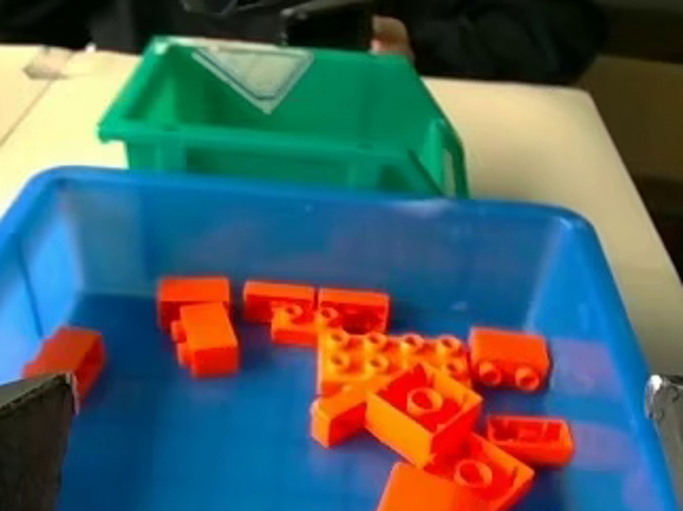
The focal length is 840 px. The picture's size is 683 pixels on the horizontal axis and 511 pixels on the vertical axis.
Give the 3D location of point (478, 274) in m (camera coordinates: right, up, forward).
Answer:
(0.057, -0.009, 0.360)

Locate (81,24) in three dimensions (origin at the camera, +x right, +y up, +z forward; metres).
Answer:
(-0.259, 0.230, 0.841)

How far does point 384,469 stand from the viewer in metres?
0.288

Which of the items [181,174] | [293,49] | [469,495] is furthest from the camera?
[293,49]

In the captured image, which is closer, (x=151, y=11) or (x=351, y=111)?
(x=351, y=111)

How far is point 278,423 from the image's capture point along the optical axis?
303mm

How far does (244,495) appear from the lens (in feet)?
0.899

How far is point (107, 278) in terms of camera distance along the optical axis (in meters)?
0.358

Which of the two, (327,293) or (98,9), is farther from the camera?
(98,9)

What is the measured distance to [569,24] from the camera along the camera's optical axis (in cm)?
84.5

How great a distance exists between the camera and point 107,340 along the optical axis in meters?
0.336

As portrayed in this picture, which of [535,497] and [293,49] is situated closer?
[535,497]

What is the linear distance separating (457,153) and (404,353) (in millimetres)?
157

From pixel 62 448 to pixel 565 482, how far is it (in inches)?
9.28

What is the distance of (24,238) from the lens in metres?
0.311

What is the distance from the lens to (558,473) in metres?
0.297

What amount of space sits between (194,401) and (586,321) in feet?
0.480

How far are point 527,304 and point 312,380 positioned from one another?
102 millimetres

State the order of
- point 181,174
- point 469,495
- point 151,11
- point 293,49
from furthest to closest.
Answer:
point 151,11 → point 293,49 → point 181,174 → point 469,495

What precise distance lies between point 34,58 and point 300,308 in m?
0.397

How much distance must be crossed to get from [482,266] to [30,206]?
0.185 meters

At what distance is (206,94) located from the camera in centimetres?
46.1

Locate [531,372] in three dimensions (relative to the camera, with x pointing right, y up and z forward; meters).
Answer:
(0.074, -0.046, 0.328)
